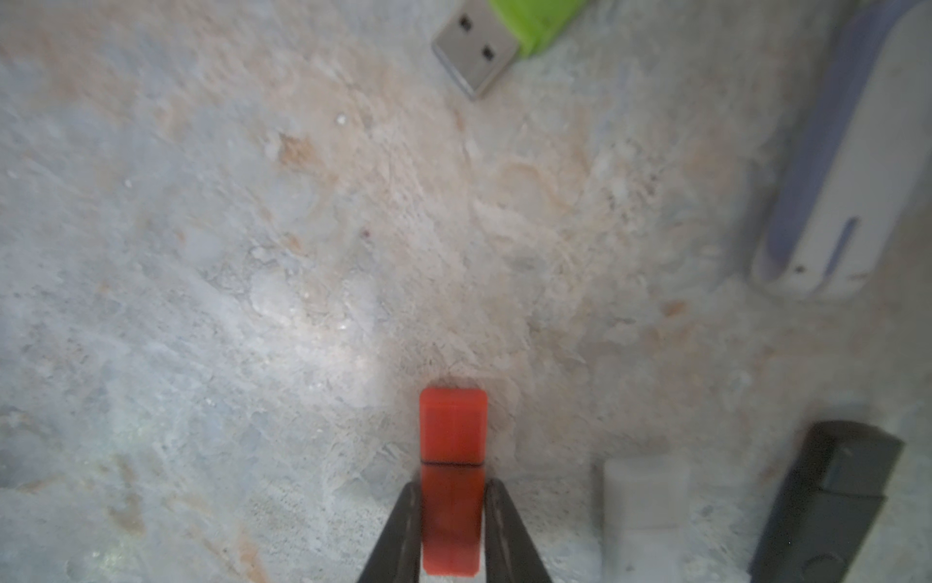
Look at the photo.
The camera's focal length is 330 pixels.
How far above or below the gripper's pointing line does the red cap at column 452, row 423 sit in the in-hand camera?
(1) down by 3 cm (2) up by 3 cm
2

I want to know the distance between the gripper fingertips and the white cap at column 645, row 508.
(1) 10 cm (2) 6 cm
2

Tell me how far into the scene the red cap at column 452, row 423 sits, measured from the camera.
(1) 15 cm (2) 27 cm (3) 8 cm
3

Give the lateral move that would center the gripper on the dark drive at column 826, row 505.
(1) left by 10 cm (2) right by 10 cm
2

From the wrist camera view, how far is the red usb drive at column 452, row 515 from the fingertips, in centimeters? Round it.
1 cm

